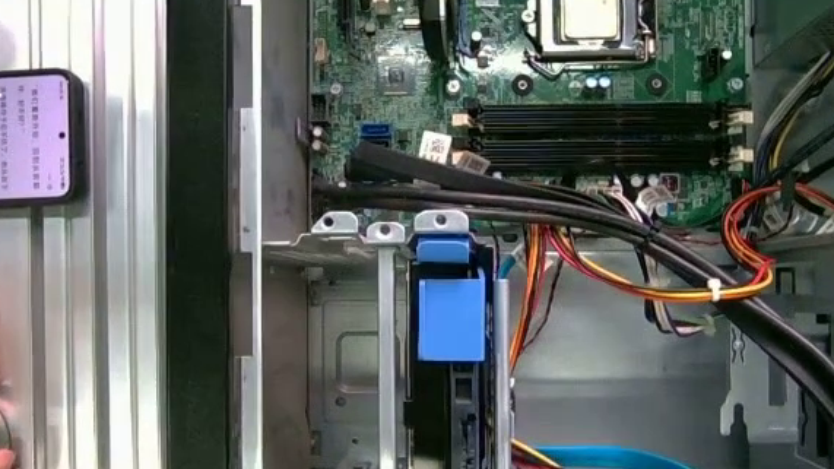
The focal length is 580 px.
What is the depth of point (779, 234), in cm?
30.1
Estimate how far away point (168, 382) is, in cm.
16.9
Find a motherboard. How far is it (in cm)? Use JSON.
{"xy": [577, 62], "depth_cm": 31.8}
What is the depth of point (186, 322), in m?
0.169
